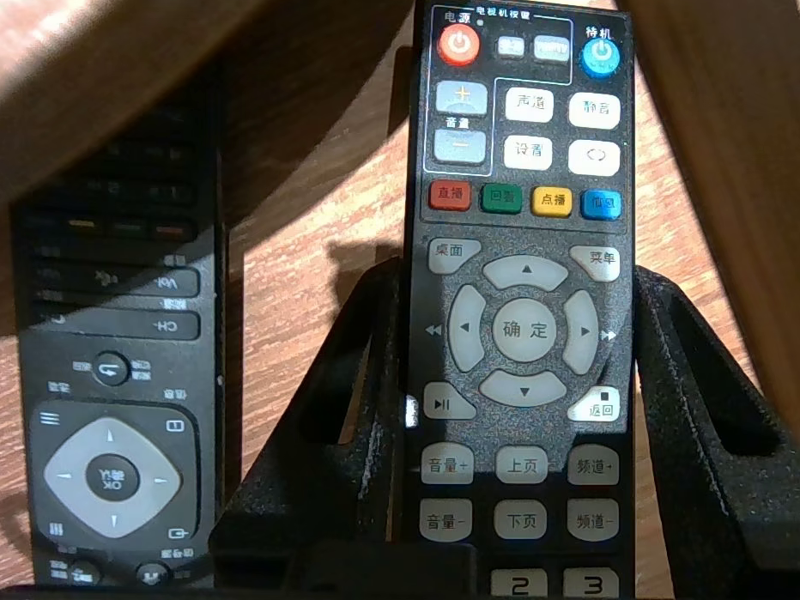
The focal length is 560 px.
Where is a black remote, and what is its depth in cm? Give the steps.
Location: (519, 482)
Edge pixels: (403, 292), (632, 298)
Size in the image = √((632 − 403)² + (298 − 292)²) = 229 px
True size ≈ 3.7 cm
Depth = focal length × true size ÷ size in the image = 560 × 3.7 ÷ 229 = 9.0 cm
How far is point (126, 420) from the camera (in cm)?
13.6
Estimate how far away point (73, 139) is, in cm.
6.1
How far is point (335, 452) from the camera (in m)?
0.066
